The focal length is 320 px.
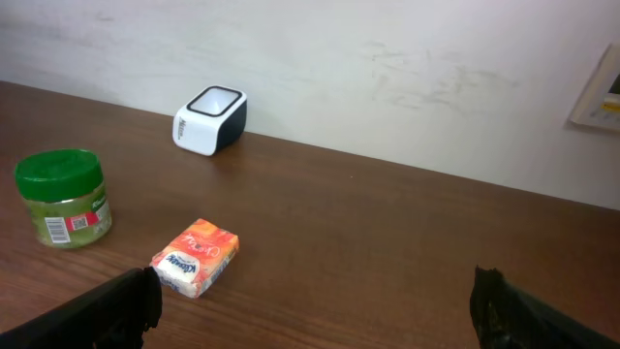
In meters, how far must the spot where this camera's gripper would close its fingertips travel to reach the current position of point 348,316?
0.228

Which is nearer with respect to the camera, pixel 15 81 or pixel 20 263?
pixel 20 263

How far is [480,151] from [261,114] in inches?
16.86

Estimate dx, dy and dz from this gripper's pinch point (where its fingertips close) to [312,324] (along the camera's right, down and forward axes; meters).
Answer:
(0.005, 0.101, 0.188)

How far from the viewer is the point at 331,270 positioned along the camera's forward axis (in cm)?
34.5

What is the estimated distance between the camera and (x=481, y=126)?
22.23 inches

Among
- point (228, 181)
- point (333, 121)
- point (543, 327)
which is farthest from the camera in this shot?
point (333, 121)

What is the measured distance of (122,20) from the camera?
609 millimetres

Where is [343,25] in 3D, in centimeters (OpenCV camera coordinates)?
(6.2, -25.2, 53.5)

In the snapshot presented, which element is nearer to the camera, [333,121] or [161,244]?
[161,244]

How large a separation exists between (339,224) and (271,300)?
0.503ft

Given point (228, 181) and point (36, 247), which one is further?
point (228, 181)

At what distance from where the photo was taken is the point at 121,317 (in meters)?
0.081

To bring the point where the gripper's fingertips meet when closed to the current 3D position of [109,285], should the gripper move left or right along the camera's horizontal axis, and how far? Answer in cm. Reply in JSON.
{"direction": "left", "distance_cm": 5.0}

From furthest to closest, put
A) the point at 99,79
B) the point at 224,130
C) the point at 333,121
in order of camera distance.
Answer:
the point at 99,79 → the point at 333,121 → the point at 224,130

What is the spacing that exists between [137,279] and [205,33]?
0.597 meters

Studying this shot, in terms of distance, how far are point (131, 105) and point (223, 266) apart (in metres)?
0.545

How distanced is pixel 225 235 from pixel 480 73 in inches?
19.08

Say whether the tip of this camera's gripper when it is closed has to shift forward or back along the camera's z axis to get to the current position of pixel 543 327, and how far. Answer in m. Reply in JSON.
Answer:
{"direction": "back", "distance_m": 0.029}

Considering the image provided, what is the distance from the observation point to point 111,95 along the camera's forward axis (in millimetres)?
690

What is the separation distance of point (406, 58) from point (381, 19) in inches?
3.04

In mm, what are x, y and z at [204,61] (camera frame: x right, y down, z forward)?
(-200, -219, 613)

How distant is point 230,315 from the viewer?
280 mm

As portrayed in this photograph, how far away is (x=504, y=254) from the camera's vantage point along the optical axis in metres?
0.415

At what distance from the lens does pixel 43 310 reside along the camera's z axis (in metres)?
0.259

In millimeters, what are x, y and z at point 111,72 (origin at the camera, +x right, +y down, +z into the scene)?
(-416, -216, 664)

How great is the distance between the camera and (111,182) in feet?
1.422
